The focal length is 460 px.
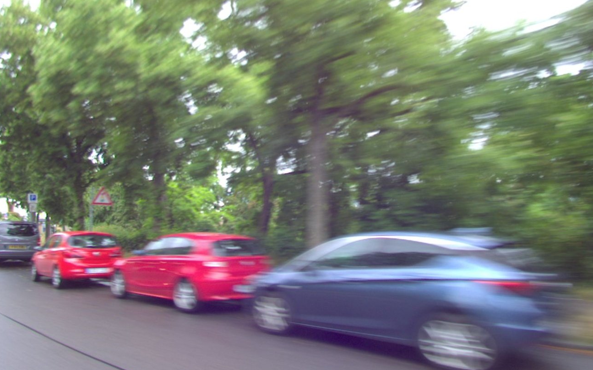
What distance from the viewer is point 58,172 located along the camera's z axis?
2048 centimetres

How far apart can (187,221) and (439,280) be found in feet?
76.6

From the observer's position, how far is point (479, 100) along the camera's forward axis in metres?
6.23

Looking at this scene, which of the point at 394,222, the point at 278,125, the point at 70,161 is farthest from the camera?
the point at 70,161

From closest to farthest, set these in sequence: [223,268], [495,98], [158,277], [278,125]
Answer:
[495,98]
[223,268]
[158,277]
[278,125]

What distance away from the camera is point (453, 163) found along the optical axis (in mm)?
9574

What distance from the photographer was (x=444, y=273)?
15.2 ft

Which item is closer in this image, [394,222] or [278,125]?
[278,125]

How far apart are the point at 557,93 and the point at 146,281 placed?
7.67 metres

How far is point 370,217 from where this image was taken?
43.3ft

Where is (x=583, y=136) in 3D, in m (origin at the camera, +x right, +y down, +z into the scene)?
(4.58, -0.76, 7.54)

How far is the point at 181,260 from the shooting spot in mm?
8113

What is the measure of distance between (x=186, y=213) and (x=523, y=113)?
21066mm

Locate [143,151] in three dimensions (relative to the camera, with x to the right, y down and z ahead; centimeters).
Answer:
(-475, -100, 1406)

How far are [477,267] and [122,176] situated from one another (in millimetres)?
12357

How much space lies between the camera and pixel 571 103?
25.2ft

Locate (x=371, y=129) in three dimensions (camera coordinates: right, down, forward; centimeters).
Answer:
(172, -124, 1078)

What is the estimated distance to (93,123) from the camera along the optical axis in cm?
1094

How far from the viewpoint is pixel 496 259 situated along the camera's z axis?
456 centimetres

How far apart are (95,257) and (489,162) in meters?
9.64

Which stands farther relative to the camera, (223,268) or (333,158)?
(333,158)

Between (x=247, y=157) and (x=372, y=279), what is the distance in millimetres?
18954

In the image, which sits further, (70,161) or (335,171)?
(70,161)
